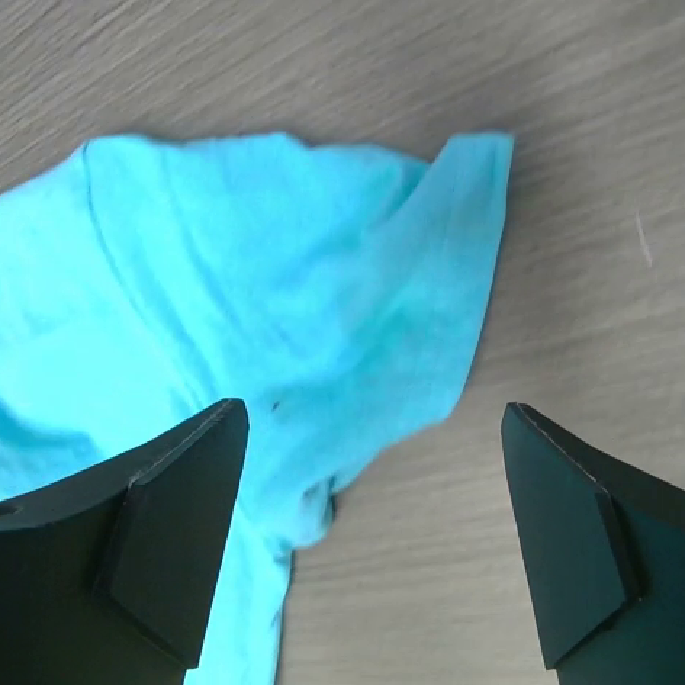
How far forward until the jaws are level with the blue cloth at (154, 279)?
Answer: About 8.4 cm
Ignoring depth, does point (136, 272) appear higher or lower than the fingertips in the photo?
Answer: Higher
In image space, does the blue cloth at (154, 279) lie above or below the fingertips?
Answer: Above
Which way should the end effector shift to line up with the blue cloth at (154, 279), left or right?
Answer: Left
